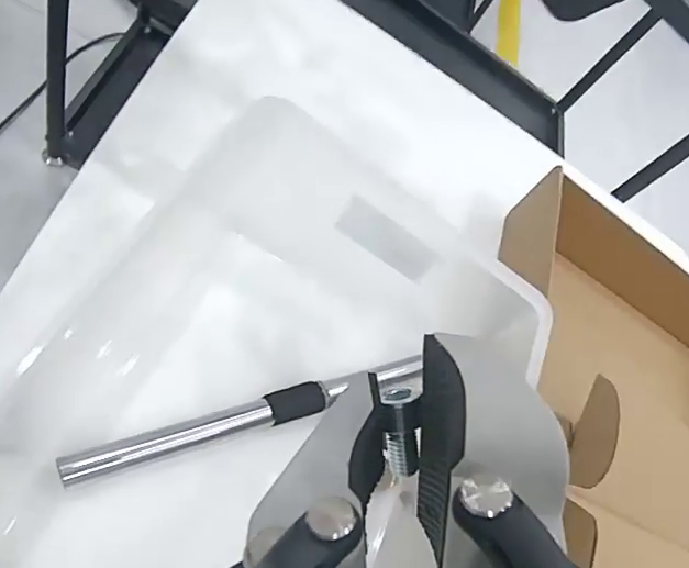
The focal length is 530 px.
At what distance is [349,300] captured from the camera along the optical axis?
35.2 cm

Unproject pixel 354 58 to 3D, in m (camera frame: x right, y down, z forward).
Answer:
(0.009, -0.193, 0.481)

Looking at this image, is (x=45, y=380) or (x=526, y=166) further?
(x=526, y=166)

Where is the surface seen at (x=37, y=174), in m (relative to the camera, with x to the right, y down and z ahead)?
(-0.534, -0.186, 1.021)

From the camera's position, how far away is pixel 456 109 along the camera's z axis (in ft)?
1.702

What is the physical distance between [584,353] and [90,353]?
0.370m

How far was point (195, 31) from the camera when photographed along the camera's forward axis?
40.8 cm

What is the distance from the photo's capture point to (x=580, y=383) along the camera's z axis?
16.34 inches

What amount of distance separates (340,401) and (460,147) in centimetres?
42.1

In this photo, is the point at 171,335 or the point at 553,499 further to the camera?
the point at 171,335

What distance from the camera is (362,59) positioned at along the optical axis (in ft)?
1.594

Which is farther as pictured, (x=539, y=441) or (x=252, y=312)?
(x=252, y=312)

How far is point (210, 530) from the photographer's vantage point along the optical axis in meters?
0.262

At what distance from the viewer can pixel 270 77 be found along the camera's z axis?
42.1 cm

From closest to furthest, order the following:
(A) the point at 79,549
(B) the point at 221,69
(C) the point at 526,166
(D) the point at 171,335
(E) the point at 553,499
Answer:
1. (E) the point at 553,499
2. (A) the point at 79,549
3. (D) the point at 171,335
4. (B) the point at 221,69
5. (C) the point at 526,166

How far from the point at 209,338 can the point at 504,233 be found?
0.269 metres

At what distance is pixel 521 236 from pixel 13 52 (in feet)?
3.609

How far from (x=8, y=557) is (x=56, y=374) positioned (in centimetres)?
8.1

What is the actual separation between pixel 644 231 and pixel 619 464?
0.417 m

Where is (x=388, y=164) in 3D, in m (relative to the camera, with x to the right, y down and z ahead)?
(0.035, -0.094, 0.438)

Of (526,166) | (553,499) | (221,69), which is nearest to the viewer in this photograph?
(553,499)

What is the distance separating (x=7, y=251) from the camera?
3.099 feet

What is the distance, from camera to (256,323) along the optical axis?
1.049ft
